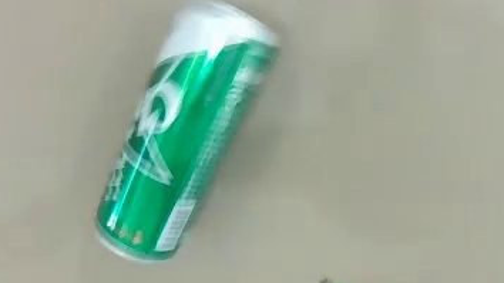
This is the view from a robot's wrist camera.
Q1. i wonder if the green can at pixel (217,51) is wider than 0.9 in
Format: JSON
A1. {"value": true}

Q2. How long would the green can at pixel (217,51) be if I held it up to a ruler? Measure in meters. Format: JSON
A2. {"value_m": 0.140}

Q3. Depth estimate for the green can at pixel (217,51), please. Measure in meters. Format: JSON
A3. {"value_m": 0.235}

